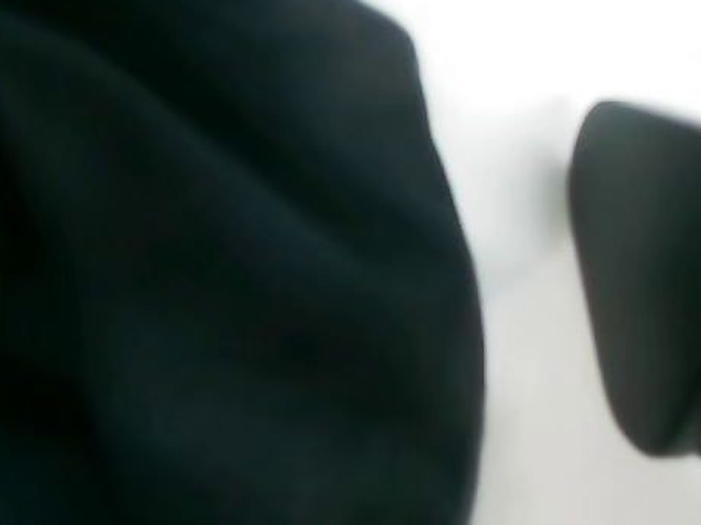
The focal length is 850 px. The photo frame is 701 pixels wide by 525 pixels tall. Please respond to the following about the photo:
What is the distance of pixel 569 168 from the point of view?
11.3 centimetres

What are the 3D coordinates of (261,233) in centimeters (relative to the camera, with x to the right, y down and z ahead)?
(-1.0, -0.3, 9.2)

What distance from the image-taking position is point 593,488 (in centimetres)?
11.8

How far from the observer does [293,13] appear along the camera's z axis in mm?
88

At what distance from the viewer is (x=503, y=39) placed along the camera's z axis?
0.367 feet

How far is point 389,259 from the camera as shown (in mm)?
93

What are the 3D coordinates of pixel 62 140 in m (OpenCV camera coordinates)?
(-0.032, -0.014, 0.092)

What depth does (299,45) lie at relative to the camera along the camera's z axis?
0.089 metres

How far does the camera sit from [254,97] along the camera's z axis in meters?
0.090

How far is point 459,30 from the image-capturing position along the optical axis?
0.112m

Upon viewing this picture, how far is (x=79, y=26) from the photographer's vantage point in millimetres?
92
